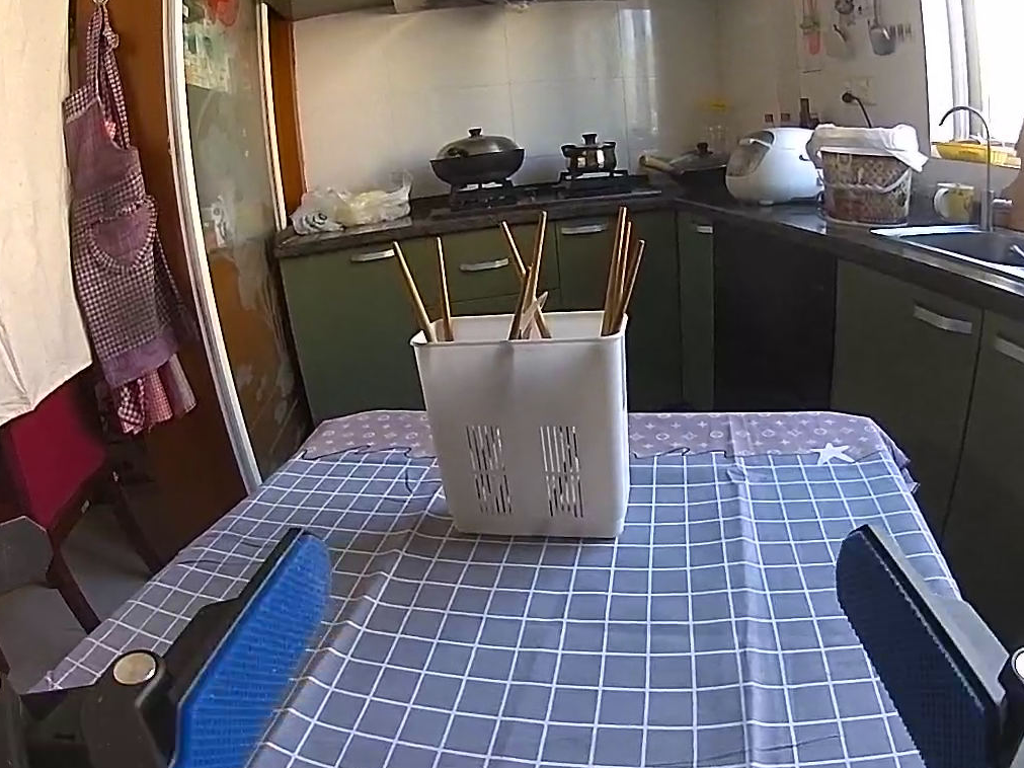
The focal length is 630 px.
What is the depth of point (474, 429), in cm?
42.9
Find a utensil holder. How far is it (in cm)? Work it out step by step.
Location: (526, 428)
Opposite edges: (432, 428), (626, 423)
Apparent span = √((626 - 432)² + (428 - 423)²) = 194 px
True span ≈ 13.7 cm
Distance = focal length × true span / apparent span = 630 × 13.7 / 194 = 44.5 cm
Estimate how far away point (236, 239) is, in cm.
147.2
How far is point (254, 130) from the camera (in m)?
1.65
